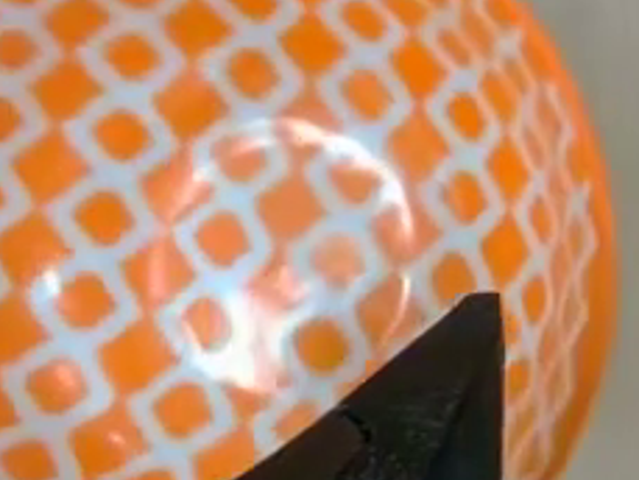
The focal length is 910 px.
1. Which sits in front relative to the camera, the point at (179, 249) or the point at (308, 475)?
the point at (308, 475)
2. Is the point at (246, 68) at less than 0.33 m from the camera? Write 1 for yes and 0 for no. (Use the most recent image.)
1
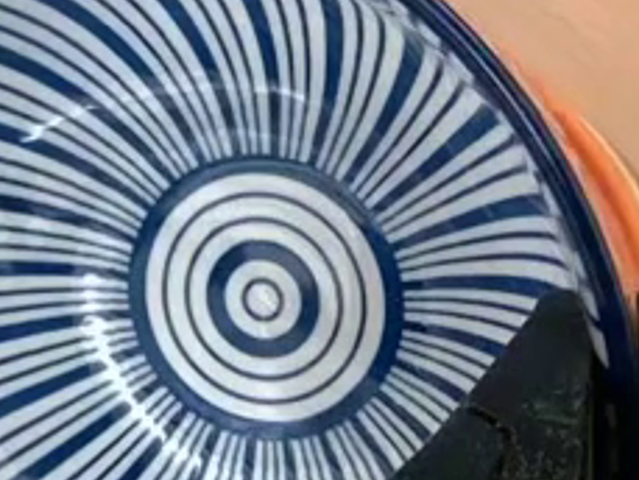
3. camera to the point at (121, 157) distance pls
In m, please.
0.143 m
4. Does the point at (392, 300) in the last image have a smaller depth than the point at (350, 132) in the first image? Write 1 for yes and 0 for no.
1
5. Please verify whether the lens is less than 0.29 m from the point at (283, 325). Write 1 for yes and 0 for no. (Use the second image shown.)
1
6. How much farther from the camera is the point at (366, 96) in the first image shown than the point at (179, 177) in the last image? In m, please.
0.038 m
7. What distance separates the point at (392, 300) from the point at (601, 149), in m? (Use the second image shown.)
0.132 m
